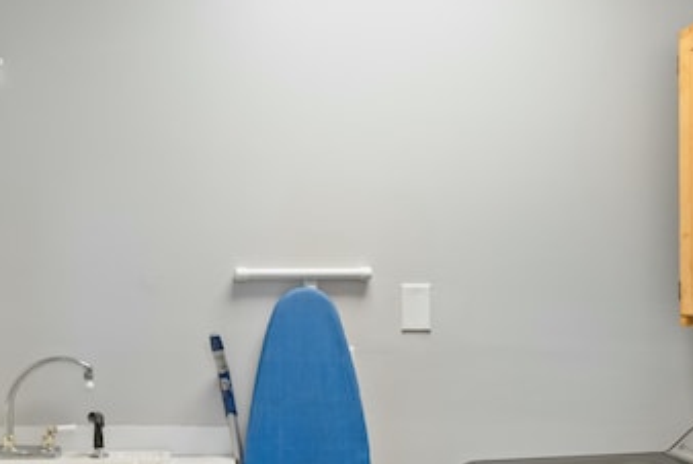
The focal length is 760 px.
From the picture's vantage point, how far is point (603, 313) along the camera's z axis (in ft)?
6.95

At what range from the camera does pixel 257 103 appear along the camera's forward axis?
79.2 inches

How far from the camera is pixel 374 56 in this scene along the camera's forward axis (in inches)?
81.7

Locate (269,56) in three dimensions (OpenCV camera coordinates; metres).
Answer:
(-0.21, -0.45, 2.03)

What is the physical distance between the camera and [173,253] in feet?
6.36

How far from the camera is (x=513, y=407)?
2059 mm

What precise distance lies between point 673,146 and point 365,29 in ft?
2.86

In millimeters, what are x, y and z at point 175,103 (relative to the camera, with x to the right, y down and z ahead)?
(-448, -333, 1976)

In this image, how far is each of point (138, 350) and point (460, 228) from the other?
0.90 m

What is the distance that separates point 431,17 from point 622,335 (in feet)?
3.20

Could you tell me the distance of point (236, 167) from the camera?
1988 millimetres

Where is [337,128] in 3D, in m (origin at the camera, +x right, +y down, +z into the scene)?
(-0.03, -0.27, 2.04)

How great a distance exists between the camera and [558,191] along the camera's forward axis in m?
2.13

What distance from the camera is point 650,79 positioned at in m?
2.20

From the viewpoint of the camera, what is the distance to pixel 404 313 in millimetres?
2020

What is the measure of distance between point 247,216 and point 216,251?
0.12 m

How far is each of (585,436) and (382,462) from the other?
54cm

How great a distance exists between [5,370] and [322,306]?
84cm
